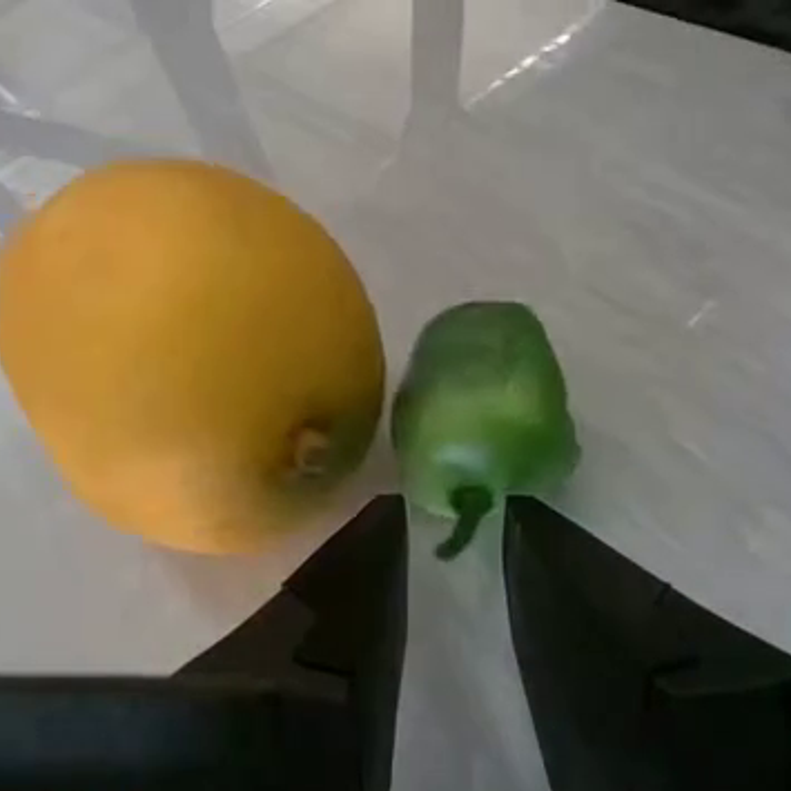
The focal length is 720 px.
**Gust hitting the yellow fruit seen at column 192, row 344 on its centre-facing side: would it move right or left in the photo?
Options: left | right**
left

**If you covered the half of the photo that doesn't show the yellow fruit seen at column 192, row 344, which half would stay visible, right or left?
Options: left | right**
left

